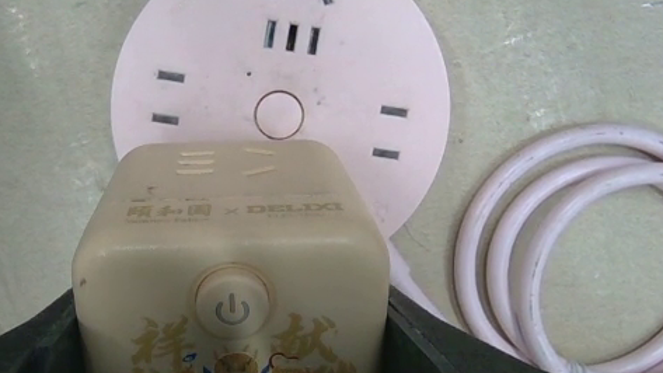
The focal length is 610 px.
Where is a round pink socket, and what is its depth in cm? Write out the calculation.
Position in the image: (279, 51)
Endpoints: (133, 24), (448, 116)
Apparent span = sqrt((448 - 133)^2 + (116 - 24)^2) = 328 px
Actual span: about 9.6 cm
Depth = focal length * actual span / apparent span = 610 * 9.6 / 328 = 17.9 cm
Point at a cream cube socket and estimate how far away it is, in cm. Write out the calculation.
Position in the image: (230, 265)
Endpoints: (78, 317), (385, 306)
Apparent span = sqrt((385 - 78)^2 + (317 - 306)^2) = 307 px
Actual span: about 5.2 cm
Depth = focal length * actual span / apparent span = 610 * 5.2 / 307 = 10.3 cm
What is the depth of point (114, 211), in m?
0.11
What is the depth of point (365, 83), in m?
0.18
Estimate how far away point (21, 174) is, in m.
0.21
